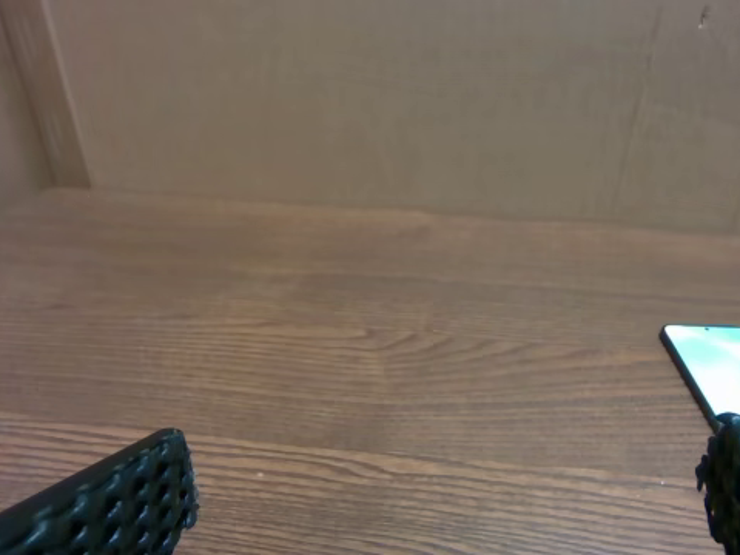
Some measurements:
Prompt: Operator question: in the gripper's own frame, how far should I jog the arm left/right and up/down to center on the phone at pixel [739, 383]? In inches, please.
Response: Right: 8.6 in, then down: 5.9 in

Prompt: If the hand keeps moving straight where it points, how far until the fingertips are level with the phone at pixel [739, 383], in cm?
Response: 21.5 cm

